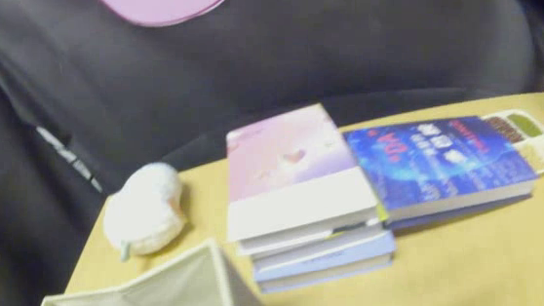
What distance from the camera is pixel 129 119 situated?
2.413 feet

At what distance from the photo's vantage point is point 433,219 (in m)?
0.35

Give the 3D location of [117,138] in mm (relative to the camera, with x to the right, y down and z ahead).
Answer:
(-386, -55, 756)

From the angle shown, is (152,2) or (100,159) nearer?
(152,2)

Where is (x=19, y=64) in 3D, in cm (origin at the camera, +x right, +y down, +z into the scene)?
(-57.7, -31.0, 60.3)

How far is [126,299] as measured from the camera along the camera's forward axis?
0.744ft

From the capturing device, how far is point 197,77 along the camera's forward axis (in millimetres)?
702

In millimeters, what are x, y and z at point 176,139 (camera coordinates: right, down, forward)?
(-233, -41, 779)

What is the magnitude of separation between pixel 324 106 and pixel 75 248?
29.83 inches

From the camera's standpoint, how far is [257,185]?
38.8cm

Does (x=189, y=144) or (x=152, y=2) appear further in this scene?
(x=189, y=144)

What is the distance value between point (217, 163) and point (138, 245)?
0.852 feet

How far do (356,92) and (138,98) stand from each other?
1.656ft

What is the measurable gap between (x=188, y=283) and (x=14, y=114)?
73.9 centimetres

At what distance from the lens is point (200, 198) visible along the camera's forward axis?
564 millimetres

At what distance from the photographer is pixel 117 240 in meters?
0.45

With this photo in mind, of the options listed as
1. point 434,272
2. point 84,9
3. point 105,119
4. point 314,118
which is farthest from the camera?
point 105,119

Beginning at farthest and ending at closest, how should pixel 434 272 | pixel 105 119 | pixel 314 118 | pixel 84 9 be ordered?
1. pixel 105 119
2. pixel 84 9
3. pixel 314 118
4. pixel 434 272

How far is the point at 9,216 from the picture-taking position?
0.53 metres

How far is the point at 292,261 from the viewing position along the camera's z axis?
343 mm

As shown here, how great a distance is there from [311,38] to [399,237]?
1.584 ft

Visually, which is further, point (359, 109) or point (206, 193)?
point (359, 109)

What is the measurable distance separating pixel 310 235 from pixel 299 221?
2.6cm
